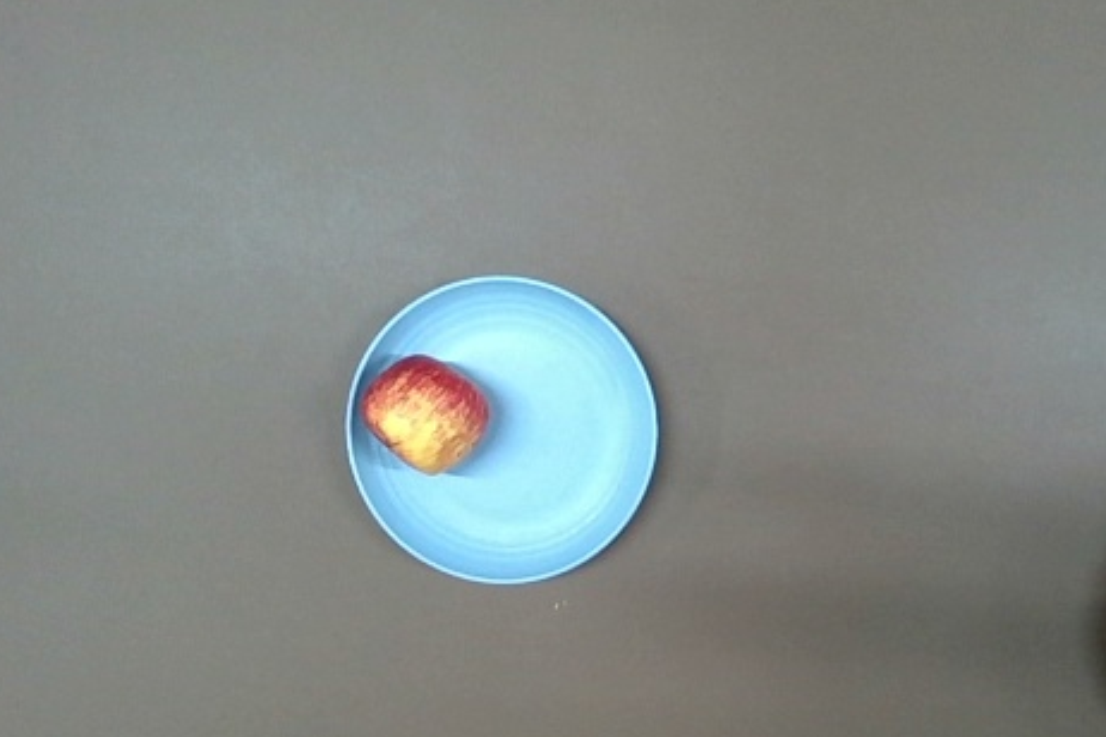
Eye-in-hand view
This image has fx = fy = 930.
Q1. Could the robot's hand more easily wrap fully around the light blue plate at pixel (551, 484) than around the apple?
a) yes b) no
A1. b

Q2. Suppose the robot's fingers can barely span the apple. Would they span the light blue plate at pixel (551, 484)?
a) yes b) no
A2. b

